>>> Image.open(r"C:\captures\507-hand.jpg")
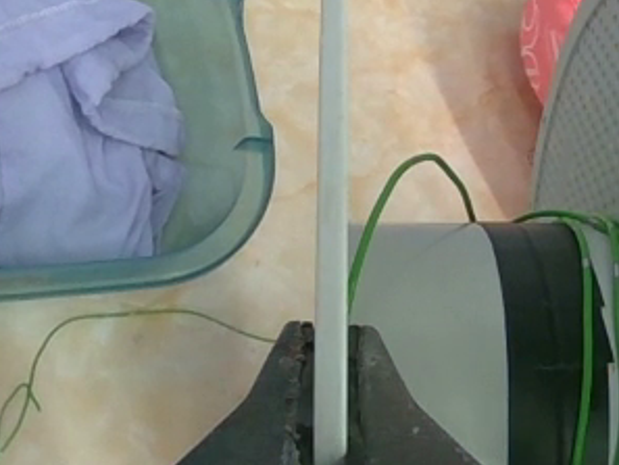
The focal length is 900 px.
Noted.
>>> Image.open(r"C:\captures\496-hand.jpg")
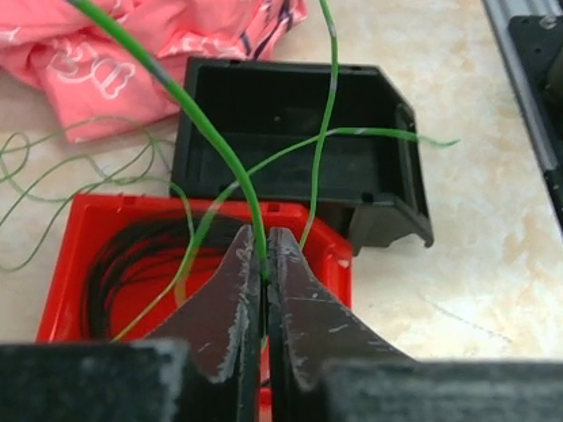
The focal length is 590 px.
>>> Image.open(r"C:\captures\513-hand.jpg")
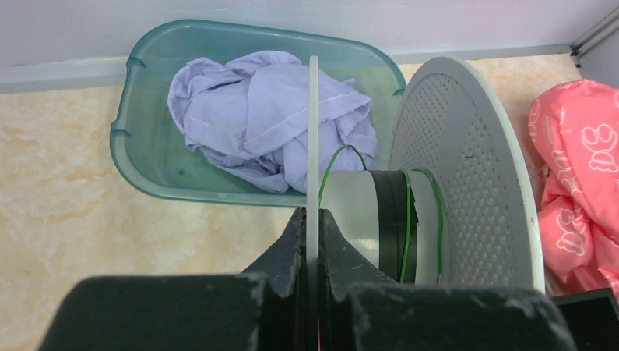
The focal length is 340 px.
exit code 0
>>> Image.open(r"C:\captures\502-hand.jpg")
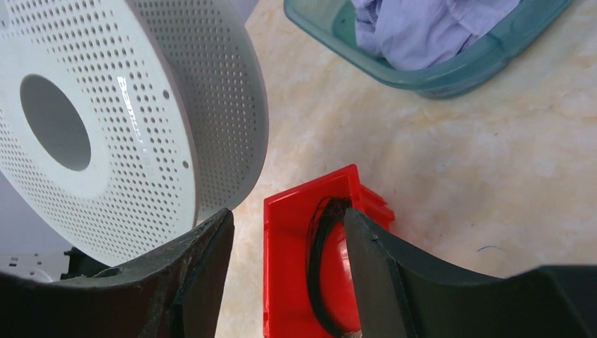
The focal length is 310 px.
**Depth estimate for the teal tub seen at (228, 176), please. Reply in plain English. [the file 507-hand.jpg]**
The teal tub seen at (228, 176) has a depth from the camera of 0.484 meters.

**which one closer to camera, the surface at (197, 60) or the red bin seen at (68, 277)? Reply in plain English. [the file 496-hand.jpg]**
Of the surface at (197, 60) and the red bin seen at (68, 277), the lower depth value goes to the red bin seen at (68, 277).

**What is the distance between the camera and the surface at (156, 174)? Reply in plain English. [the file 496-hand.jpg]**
The surface at (156, 174) sits 0.463 meters from the camera.

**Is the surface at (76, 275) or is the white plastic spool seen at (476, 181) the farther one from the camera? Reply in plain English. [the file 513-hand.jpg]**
Comparing the surface at (76, 275) with the white plastic spool seen at (476, 181), the object at greater depth is the surface at (76, 275).

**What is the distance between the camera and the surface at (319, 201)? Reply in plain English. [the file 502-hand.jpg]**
Relative to the camera, the surface at (319, 201) sits at a depth of 0.331 meters.

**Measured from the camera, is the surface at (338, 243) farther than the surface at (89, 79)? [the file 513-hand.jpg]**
No.

